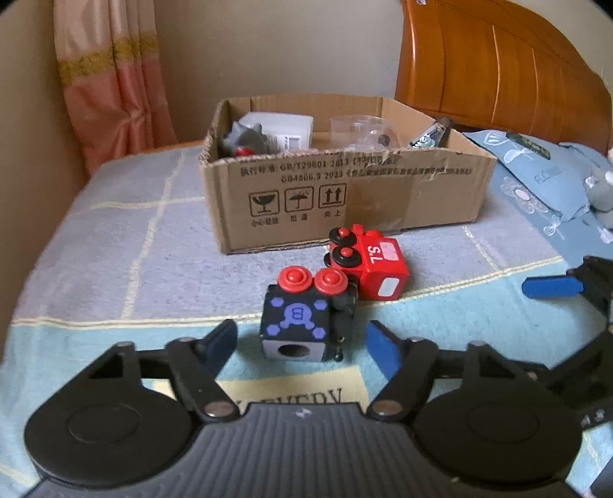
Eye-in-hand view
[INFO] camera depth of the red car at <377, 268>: 0.171 metres
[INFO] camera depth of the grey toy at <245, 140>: 0.229 metres
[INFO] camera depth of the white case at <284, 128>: 0.291 metres
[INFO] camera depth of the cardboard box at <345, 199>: 0.203 metres
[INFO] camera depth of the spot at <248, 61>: 0.706 metres
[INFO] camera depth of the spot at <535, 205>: 0.516 metres
